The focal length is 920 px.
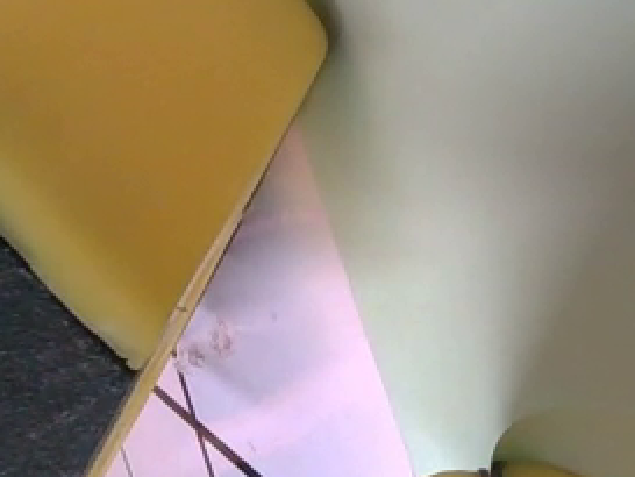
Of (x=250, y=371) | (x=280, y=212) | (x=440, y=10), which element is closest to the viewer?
(x=440, y=10)

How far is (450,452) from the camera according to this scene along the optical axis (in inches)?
4.26

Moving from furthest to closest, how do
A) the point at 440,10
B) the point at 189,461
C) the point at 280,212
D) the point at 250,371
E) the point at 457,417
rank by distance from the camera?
the point at 189,461 → the point at 250,371 → the point at 280,212 → the point at 457,417 → the point at 440,10

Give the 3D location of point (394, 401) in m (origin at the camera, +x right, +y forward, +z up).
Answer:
(0.010, 0.117, -0.020)

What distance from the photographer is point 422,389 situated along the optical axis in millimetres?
109

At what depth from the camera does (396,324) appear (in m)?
0.109

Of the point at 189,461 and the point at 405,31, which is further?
the point at 189,461

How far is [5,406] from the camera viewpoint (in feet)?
0.266

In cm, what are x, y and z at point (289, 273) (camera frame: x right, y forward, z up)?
(-0.4, 13.3, -0.5)

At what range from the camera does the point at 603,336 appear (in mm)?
76

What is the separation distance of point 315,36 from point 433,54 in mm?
17

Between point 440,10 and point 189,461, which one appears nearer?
point 440,10

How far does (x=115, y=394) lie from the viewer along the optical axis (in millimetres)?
81

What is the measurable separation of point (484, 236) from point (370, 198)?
21 millimetres

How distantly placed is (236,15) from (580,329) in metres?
0.045

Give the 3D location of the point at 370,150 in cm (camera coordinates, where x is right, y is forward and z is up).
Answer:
(0.6, 10.1, 1.0)

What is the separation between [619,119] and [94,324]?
0.148ft

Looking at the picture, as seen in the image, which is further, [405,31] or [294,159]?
[294,159]

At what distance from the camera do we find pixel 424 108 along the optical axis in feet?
0.289

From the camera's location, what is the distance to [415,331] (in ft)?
0.346

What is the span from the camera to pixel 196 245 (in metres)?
0.082

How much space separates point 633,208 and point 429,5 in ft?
0.090

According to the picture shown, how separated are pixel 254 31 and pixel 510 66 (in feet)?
0.095
